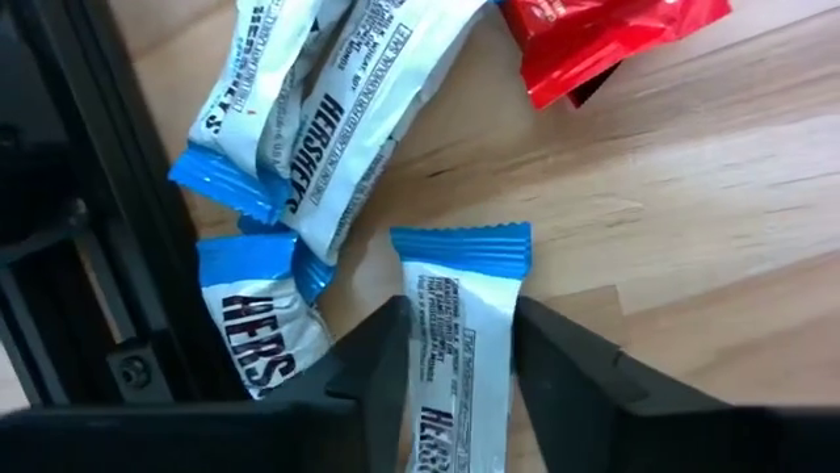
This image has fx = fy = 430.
- Is the black frame rail at 79,225 situated farther than 300 mm from the tips of the gripper's fingers, straight-line? Reply YES or NO.
= NO.
- Toward which side of the frame must the black frame rail at 79,225 be moved to get to the blue-and-white wrapped candy bar at 458,327? Say left or right.
= right
- To bring the blue-and-white wrapped candy bar at 458,327 over to the black frame rail at 79,225, does the robot need to move it down or up in the image?
= up
